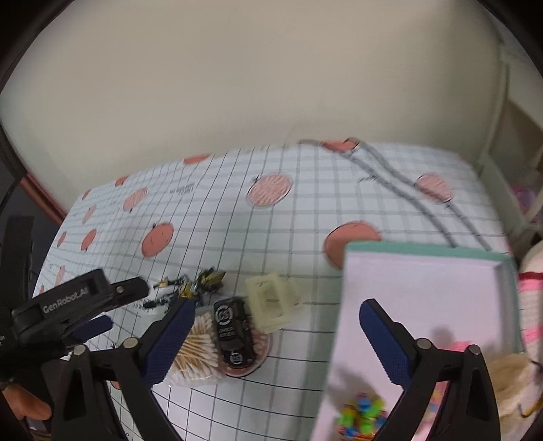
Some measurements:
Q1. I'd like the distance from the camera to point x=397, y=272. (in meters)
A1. 0.186 meters

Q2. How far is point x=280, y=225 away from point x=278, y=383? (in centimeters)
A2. 17.9 centimeters

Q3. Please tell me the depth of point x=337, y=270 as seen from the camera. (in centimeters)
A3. 20.9 centimeters

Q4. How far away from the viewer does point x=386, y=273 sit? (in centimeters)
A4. 18.9 centimeters

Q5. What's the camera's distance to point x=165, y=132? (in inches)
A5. 16.0 inches

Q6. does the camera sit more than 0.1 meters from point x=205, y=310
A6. yes

